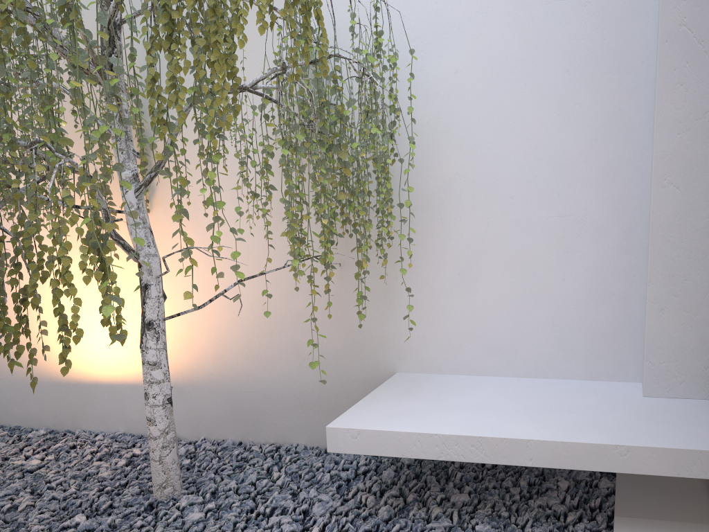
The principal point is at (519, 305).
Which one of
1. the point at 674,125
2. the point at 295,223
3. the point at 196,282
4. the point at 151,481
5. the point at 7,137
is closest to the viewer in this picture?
the point at 7,137

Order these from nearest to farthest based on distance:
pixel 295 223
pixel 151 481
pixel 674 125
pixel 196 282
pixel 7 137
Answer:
pixel 7 137 < pixel 295 223 < pixel 674 125 < pixel 151 481 < pixel 196 282

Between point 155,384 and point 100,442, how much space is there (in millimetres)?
1034

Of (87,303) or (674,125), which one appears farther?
(87,303)

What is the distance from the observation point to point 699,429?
82.1 inches

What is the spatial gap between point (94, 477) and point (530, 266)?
221 centimetres

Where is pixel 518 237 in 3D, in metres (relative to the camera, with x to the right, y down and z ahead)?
(-0.01, -0.30, 2.60)

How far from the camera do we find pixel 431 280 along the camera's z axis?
2707 mm

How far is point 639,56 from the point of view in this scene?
237 centimetres

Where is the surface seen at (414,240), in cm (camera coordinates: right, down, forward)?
(-49, -30, 269)

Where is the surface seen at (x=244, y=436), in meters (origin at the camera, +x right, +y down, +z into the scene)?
(-1.42, 0.68, 3.05)

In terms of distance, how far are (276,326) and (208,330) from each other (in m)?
0.39

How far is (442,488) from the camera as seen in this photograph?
101 inches

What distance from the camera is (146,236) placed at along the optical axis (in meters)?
2.32

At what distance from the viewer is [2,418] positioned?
333 cm

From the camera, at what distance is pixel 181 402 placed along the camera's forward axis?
308 cm

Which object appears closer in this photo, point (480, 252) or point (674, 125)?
point (674, 125)

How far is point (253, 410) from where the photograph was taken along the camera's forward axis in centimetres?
301

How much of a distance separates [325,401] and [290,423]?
0.24 meters

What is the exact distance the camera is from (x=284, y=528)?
2.22 m

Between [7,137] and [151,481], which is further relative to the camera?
[151,481]

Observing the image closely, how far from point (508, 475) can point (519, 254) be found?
100 cm

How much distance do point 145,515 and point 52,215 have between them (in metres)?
1.46
